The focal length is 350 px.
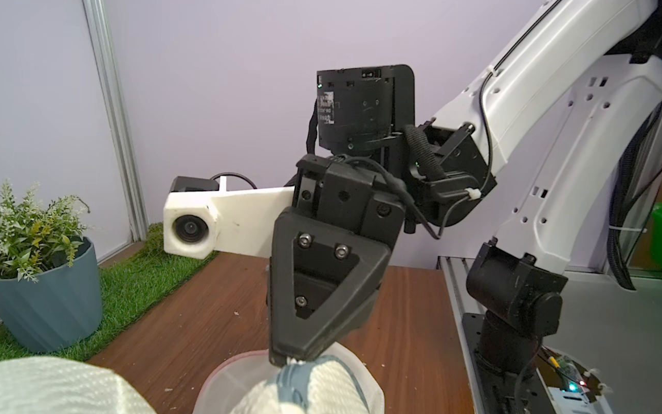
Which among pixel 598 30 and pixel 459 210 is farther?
pixel 598 30

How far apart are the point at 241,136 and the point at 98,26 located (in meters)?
0.328

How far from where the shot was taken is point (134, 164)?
74.9cm

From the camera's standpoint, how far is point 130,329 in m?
0.487

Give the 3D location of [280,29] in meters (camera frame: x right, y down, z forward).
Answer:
(-0.092, -0.288, 0.632)

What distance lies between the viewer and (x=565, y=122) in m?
0.376

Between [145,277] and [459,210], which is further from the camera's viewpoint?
[145,277]

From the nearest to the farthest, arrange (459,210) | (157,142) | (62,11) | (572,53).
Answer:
(459,210) < (572,53) < (62,11) < (157,142)

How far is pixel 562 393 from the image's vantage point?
1.337ft

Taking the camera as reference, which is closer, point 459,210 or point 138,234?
point 459,210

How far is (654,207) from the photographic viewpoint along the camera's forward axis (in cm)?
60.2

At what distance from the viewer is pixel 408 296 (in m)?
0.589

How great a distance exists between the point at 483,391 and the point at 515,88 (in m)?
0.301

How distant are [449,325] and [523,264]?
187 millimetres

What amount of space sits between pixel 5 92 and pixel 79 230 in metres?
0.265

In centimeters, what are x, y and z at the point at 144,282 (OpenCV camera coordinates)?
(-33.5, 12.8, 58.0)

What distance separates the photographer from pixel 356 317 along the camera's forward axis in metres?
0.170

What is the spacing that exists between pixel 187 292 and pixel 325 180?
49.0cm

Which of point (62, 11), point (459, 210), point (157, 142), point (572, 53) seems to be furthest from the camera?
point (157, 142)

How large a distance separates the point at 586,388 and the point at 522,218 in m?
0.206

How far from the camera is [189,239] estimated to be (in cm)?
20.7

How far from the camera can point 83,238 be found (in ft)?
1.492

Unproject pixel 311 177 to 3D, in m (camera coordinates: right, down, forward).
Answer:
(-0.013, -0.015, 0.210)
